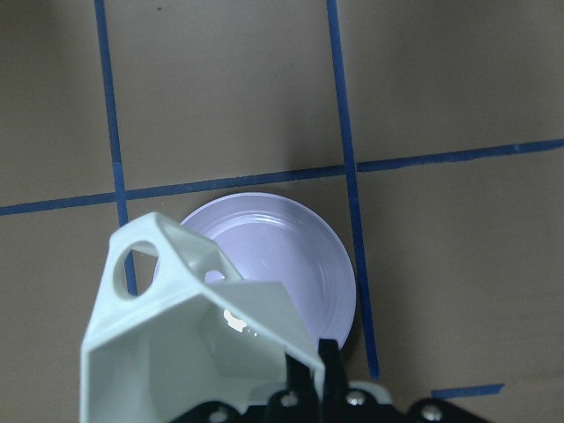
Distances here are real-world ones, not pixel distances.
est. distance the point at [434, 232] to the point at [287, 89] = 212 millimeters
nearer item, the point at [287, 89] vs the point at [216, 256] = the point at [216, 256]
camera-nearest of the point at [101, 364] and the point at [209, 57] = the point at [101, 364]
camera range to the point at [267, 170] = 429 millimeters
